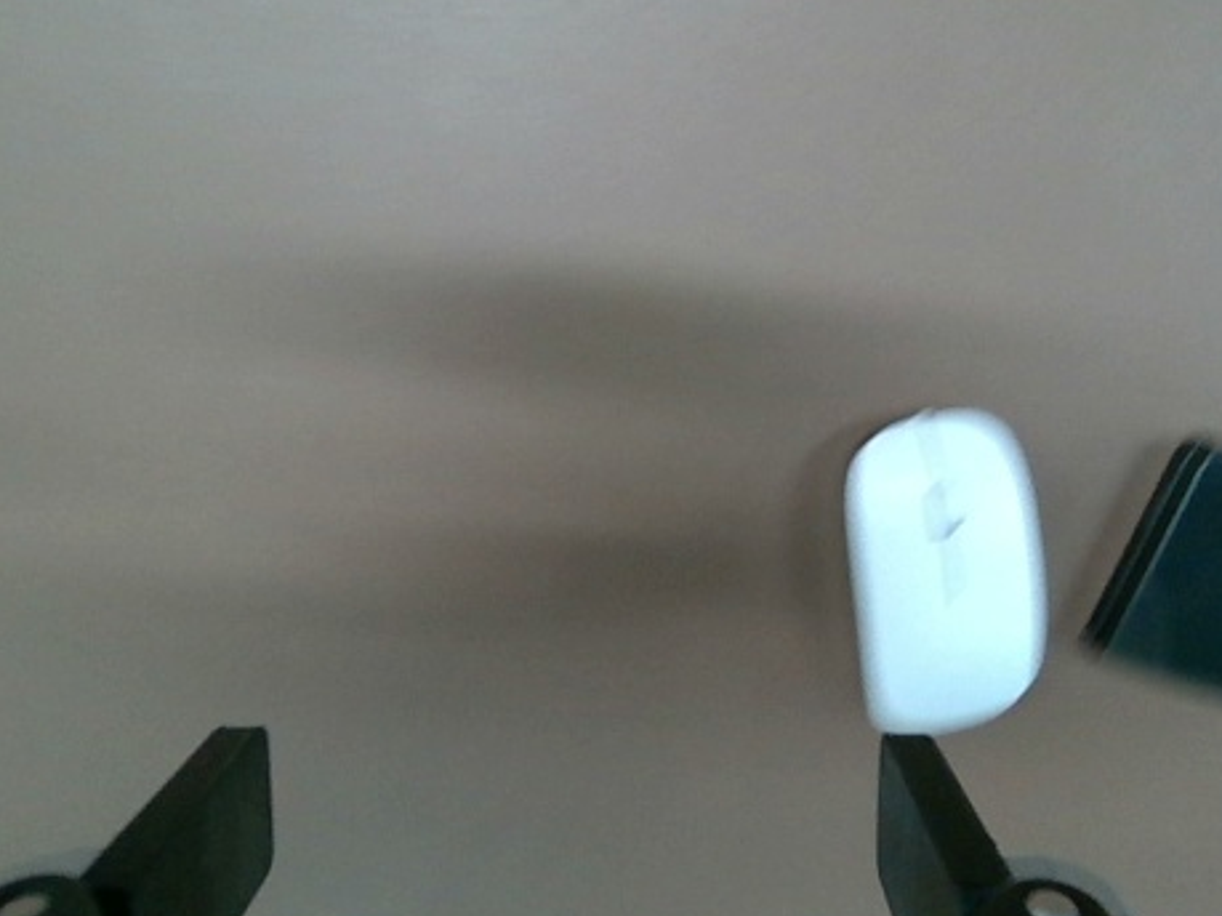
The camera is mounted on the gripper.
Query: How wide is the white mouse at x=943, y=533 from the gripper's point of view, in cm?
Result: about 6.2cm
